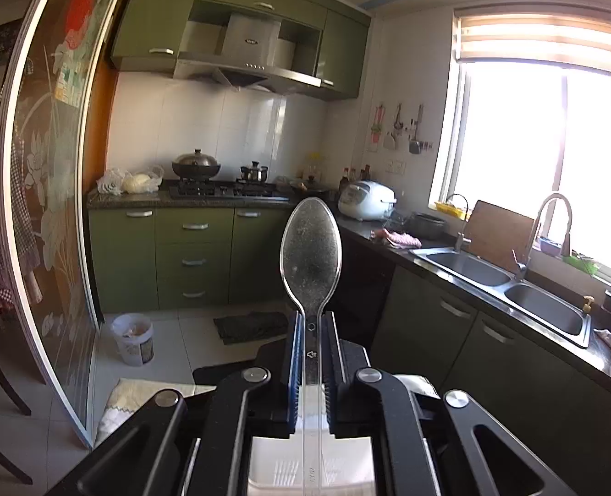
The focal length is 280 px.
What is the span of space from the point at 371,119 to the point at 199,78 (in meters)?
1.30

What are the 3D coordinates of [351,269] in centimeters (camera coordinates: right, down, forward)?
(21.8, 9.9, 132.0)

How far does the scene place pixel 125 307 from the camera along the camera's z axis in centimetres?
146.9

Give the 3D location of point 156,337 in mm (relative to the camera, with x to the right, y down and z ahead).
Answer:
(-894, 532, 1467)

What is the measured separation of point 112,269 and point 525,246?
6.978 feet

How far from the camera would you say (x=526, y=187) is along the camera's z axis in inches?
43.40

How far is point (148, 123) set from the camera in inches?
63.48

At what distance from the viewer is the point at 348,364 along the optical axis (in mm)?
84

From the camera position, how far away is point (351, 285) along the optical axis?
133.5 centimetres

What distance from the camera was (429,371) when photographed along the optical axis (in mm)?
925

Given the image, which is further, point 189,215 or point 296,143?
point 296,143

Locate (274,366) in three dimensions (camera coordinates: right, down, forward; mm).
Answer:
(-10, 38, 85)

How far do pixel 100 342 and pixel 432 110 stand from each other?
2429 mm

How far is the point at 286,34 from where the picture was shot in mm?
1693

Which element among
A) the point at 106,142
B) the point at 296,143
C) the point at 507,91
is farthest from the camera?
the point at 296,143

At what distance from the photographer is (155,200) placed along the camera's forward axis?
1.37 m

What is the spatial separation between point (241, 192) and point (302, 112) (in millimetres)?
939

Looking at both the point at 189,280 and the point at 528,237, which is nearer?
the point at 528,237

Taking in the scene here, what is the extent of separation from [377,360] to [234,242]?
3.469ft

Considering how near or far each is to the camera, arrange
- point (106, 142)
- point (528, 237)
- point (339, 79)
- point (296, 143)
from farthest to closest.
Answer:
1. point (296, 143)
2. point (339, 79)
3. point (106, 142)
4. point (528, 237)

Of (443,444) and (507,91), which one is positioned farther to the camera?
(507,91)

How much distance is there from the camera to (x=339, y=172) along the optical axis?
6.897 feet

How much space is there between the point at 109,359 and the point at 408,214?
1867 mm
